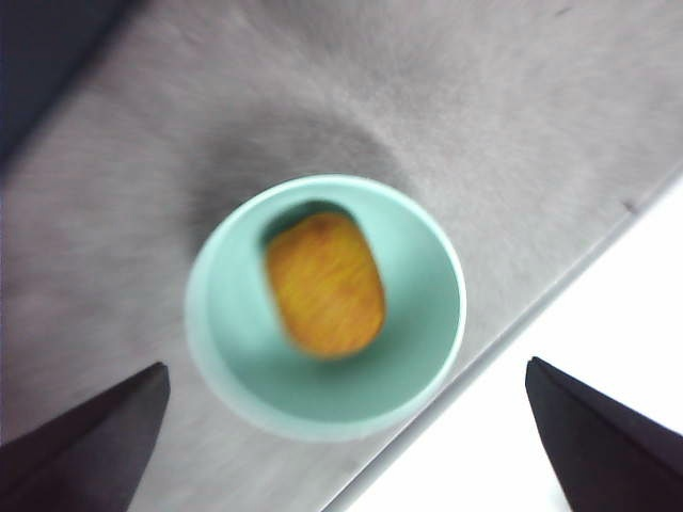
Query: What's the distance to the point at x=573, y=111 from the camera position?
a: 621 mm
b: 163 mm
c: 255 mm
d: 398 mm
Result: c: 255 mm
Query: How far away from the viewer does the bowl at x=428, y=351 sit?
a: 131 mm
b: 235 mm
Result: b: 235 mm
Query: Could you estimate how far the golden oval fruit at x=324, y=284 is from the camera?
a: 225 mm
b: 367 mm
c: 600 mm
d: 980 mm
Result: a: 225 mm
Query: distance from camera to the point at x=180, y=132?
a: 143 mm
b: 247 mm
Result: b: 247 mm
